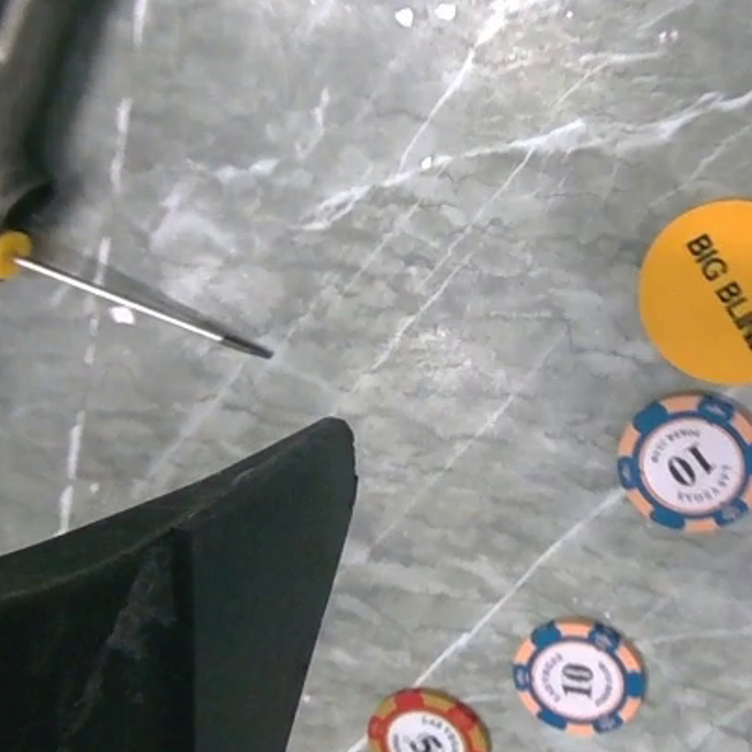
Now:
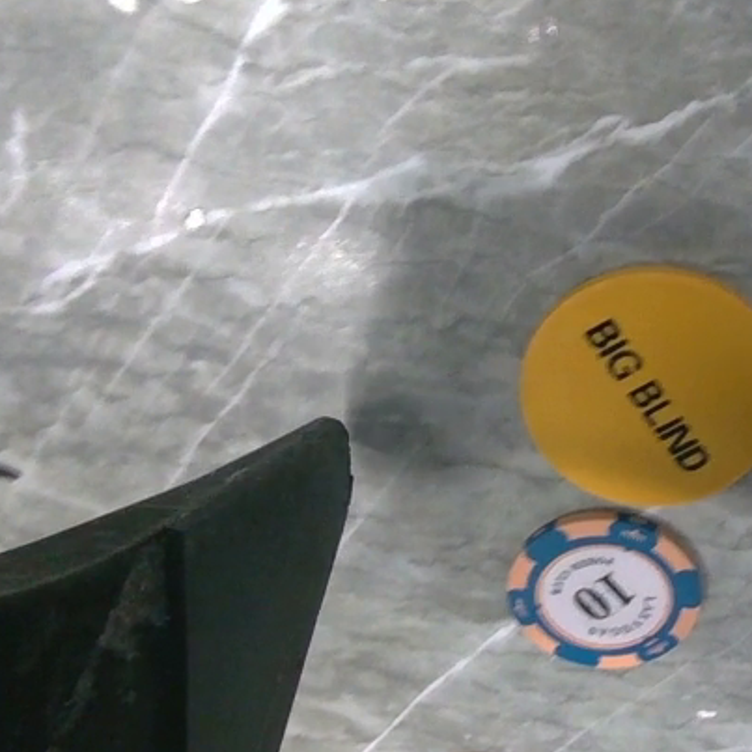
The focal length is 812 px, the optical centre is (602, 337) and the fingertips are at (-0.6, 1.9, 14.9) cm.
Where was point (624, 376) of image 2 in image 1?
[713, 277]
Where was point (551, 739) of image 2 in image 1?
[642, 605]
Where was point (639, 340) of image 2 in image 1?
[724, 251]
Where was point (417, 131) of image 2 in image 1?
[581, 102]
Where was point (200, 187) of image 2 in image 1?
[433, 140]
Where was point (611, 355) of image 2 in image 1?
[704, 261]
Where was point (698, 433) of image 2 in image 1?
out of view
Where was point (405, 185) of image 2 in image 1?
[570, 140]
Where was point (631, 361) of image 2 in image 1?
[719, 266]
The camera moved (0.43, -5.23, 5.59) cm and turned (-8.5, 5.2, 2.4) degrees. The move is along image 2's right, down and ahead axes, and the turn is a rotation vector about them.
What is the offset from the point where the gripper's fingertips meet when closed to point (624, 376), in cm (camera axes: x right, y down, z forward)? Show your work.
Match in image 1: (713, 277)
Lens distortion: small
With the camera's turn undone = (713, 277) rotated by (8.5, -5.2, -2.4) degrees = (635, 151)
Shift in y = 151 - 376 = -225 px
Pixels from centre = 151 - 337 = -186 px
Depth = (focal length * move down - pixels from centre * move ahead) / shift = (812 * (-5.23) - (-186) * 5.59) / (-225) = (-4246.76 - (-1039.74)) / (-225) = -3207.02 / (-225) = 14.3 cm
Right of the camera = (x - centre x) * depth / focal length = (624 - 602) * 14.3 / 812 = 0.4 cm
Down from the camera = (y - centre y) * depth / focal length = (376 - 337) * 14.3 / 812 = 0.7 cm
From the fingertips = (right, down, depth) - fingertips = (0.4, 0.7, 14.3) - (-0.6, 1.9, 14.9) = (1.0, -1.2, -0.6) cm
Would closing now pinch that exact spot? maybe
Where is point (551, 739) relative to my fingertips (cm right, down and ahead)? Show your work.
Match in image 1: (642, 605)
Lens distortion: small
With the camera's turn undone = (642, 605) rotated by (8.5, -5.2, -2.4) degrees = (576, 476)
Shift in y = 476 - 739 = -263 px
Pixels from centre = 476 - 337 = 139 px
Depth = (focal length * move down - pixels from centre * move ahead) / shift = (812 * (-5.23) - 139 * 5.59) / (-263) = (-4246.76 - 777.01) / (-263) = -5023.77 / (-263) = 19.1 cm
Right of the camera = (x - centre x) * depth / focal length = (551 - 602) * 19.1 / 812 = -1.2 cm
Down from the camera = (y - centre y) * depth / focal length = (739 - 337) * 19.1 / 812 = 9.5 cm
From the fingertips = (right, down, depth) - fingertips = (-1.2, 9.5, 19.1) - (-0.6, 1.9, 14.9) = (-0.6, 7.6, 4.2) cm
Would closing now pinch that exact spot? no
